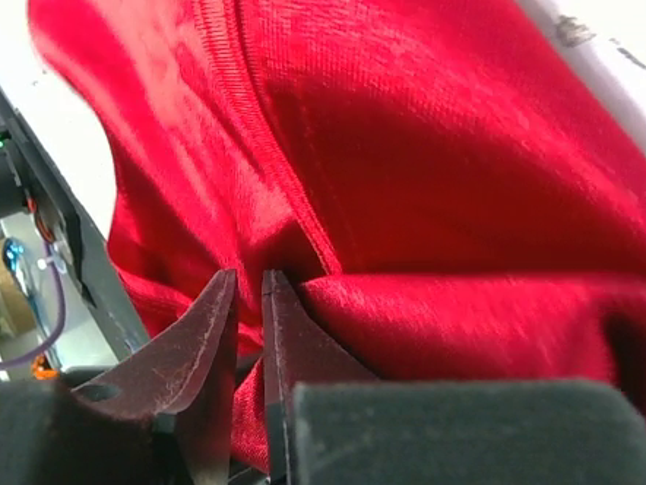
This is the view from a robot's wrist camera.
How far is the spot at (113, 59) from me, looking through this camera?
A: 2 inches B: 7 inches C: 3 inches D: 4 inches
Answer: B
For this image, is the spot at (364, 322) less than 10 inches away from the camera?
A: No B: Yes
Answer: B
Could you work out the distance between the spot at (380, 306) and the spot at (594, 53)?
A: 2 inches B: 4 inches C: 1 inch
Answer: A
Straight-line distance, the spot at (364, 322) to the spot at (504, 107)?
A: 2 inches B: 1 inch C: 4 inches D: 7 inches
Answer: A
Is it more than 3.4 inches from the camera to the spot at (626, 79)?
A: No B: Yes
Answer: A
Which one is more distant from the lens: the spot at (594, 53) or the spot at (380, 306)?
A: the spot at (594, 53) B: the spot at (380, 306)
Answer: B
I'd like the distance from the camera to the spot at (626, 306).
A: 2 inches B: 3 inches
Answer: B
